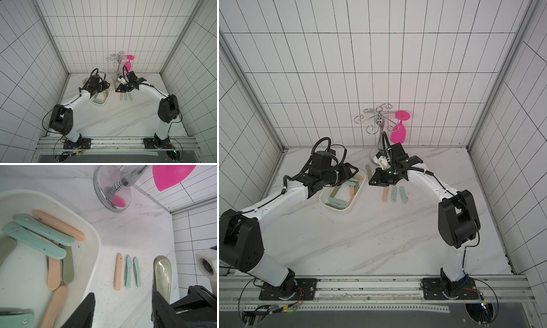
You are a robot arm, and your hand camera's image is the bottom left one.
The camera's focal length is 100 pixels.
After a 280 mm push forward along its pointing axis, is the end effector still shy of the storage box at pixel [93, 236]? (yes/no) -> No.
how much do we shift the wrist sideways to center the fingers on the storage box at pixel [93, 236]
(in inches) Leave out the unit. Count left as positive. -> 2.3
